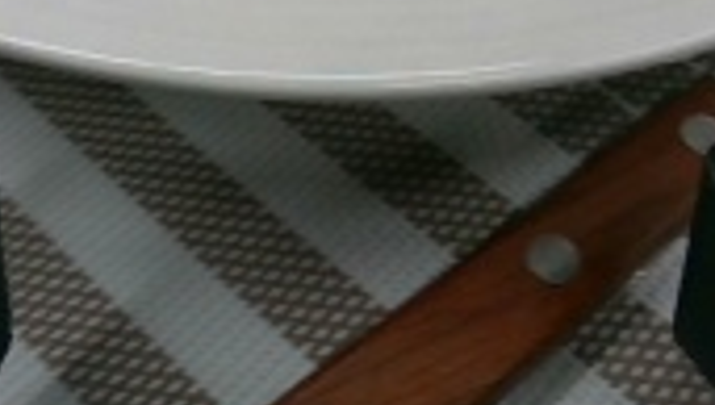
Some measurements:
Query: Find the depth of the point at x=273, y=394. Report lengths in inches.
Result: The camera is 4 in from the point at x=273, y=394.
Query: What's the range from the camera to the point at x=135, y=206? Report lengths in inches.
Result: It's about 5 in away.
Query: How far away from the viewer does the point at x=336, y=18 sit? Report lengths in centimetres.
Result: The depth is 9 cm.
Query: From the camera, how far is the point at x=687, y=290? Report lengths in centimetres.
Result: 10 cm or so.
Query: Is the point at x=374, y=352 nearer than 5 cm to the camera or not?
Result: no
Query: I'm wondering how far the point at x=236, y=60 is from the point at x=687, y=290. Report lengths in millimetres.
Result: Estimated: 51 mm.
